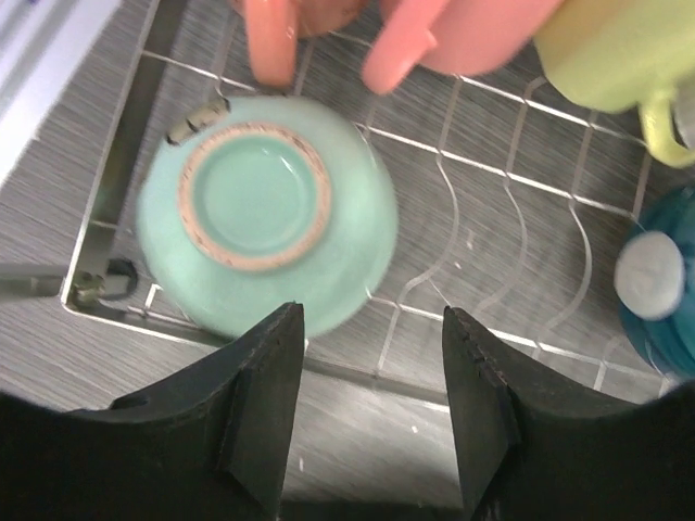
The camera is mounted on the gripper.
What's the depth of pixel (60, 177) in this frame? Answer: 27.2 cm
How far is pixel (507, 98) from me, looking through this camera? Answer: 28.6 cm
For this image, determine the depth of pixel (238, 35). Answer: 27.8 cm
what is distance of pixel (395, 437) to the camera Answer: 27.7 cm
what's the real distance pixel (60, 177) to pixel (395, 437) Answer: 24.2 cm
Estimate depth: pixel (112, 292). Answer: 25.6 cm
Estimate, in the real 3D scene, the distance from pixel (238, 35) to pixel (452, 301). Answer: 20.1 cm
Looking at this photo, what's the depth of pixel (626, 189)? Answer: 28.8 cm
